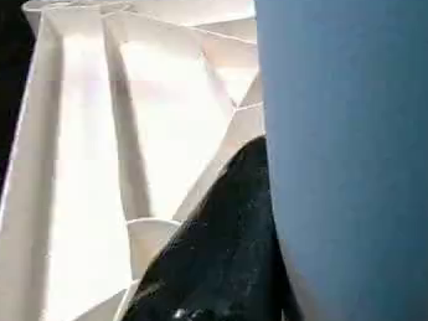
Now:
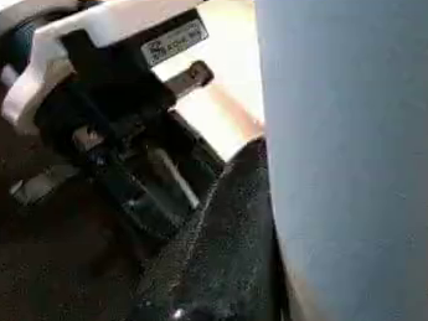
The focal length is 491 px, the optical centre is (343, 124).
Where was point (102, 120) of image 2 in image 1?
out of view
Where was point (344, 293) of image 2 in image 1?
moved
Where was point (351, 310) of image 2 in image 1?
moved
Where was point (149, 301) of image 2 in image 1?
on the gripper
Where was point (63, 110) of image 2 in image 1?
out of view
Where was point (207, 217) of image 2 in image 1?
on the gripper
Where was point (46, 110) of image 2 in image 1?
out of view
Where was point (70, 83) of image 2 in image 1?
out of view
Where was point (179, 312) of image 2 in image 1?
on the gripper
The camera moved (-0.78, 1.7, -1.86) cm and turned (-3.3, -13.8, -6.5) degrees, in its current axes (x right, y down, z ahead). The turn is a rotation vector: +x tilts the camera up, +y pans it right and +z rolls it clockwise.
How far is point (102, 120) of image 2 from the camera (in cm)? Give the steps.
Same point in image 1: out of view, so can't triangulate
Depth ≈ 22.1 cm
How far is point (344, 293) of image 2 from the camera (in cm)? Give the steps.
Same point in image 1: it moved, so can't triangulate
Depth ≈ 6.5 cm
